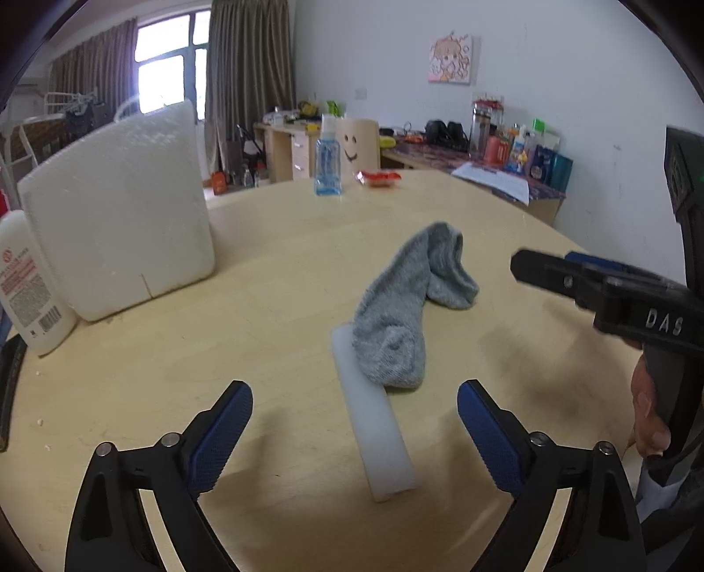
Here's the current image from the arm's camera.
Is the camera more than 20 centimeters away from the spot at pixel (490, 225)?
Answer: yep
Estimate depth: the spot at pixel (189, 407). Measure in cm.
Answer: approx. 13.3 centimeters
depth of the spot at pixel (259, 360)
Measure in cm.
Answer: approx. 16.5 centimeters
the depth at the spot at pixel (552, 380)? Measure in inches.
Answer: approx. 6.1 inches
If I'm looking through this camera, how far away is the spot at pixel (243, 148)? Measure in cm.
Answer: approx. 240.3 centimeters
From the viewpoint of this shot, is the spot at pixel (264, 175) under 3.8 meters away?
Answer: yep
